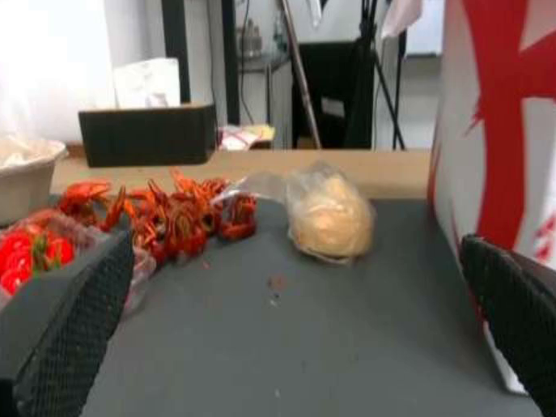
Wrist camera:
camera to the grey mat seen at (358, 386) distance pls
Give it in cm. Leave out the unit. 25.0
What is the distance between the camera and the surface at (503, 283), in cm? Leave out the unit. 10.5
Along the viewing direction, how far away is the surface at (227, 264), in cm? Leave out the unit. 39.0
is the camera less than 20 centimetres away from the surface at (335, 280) No
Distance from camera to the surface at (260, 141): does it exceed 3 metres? No
